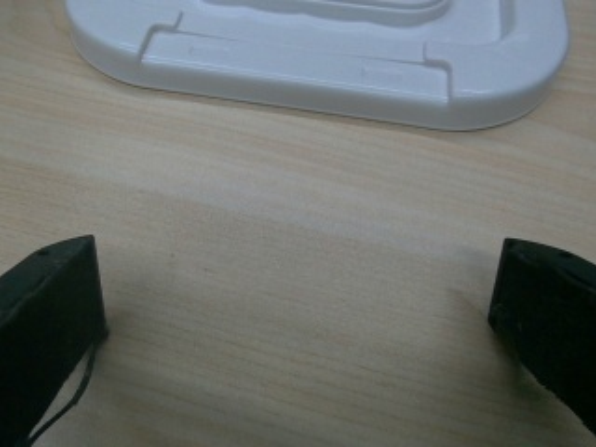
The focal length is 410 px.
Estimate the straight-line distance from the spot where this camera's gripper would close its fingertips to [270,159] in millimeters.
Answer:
27

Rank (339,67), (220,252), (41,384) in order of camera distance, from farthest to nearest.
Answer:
(339,67), (220,252), (41,384)

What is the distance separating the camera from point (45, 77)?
0.128m

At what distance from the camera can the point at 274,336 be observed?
0.095 meters

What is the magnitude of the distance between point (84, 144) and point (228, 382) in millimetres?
81

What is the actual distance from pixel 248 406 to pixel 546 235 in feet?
0.294

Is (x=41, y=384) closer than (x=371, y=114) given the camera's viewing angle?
Yes

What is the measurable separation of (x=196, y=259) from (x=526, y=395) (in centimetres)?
8.2

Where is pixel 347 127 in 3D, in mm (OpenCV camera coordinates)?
(15, -30, 127)

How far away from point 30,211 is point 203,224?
48mm

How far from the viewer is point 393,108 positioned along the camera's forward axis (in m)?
0.125

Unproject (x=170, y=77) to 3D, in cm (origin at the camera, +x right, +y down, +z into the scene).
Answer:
(-4.0, -4.6, 12.4)

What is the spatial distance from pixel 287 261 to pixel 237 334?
0.022m

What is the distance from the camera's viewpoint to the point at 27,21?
0.457 feet

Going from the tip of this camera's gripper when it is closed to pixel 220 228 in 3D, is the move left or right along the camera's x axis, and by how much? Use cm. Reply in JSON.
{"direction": "left", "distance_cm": 1.9}

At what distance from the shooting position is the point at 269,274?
10.2 cm

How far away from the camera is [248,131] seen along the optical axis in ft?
0.404

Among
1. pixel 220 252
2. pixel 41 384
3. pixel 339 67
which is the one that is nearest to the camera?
pixel 41 384

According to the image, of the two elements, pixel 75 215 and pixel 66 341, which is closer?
pixel 66 341

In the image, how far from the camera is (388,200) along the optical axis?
116 mm

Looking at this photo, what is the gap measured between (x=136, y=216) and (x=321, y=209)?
5.0cm

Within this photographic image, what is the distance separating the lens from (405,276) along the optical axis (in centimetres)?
10.5

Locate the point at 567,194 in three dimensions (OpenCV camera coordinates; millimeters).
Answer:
(76, -8, 121)

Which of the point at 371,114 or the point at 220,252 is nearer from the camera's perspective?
the point at 220,252

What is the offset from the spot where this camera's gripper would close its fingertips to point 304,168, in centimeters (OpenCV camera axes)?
(0.4, -2.2, 0.6)

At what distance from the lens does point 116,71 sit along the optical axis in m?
0.126

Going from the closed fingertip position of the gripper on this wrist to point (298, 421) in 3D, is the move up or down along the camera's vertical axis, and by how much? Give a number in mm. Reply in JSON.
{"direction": "down", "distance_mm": 36}
